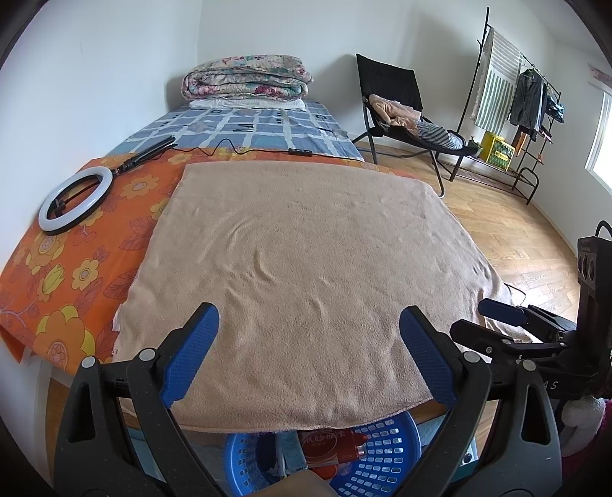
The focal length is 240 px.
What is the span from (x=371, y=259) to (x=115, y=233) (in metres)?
0.443

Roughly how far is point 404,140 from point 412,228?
2.566 ft

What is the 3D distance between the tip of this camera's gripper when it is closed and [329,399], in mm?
143

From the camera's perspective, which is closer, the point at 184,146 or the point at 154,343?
the point at 154,343

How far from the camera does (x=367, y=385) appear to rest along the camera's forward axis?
215 millimetres

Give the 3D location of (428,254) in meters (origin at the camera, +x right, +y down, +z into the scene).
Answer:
(0.219, 0.023, 0.388)

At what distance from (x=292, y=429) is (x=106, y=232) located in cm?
42.9

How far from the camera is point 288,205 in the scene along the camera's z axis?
1.376ft

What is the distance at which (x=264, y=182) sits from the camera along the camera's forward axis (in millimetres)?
465

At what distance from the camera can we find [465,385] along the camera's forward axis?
55 millimetres

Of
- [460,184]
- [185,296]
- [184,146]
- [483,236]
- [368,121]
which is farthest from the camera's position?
[460,184]

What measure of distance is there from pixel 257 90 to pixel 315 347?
1277mm

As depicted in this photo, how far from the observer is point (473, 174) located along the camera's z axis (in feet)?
6.006

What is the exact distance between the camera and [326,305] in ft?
0.922

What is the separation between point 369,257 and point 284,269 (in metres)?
0.135

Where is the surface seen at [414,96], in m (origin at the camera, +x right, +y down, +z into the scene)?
(0.793, -1.076, 1.371)

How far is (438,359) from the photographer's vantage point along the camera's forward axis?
0.233 ft

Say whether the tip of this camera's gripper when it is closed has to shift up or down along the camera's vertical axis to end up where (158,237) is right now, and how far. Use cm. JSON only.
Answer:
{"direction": "up", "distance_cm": 4.2}

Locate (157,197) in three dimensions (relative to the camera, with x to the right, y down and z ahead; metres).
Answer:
(-0.303, -0.089, 0.403)

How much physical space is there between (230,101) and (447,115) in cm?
177.3

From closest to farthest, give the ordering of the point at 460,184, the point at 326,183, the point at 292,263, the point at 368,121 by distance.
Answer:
1. the point at 292,263
2. the point at 326,183
3. the point at 368,121
4. the point at 460,184

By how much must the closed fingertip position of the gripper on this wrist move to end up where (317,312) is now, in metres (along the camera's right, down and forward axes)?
(0.013, 0.049, 0.141)

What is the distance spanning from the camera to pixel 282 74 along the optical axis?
1.005m

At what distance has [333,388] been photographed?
20.8 centimetres

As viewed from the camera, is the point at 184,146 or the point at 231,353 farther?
the point at 184,146

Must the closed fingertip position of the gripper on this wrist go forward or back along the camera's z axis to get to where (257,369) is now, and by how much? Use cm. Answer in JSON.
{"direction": "forward", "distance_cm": 8.2}
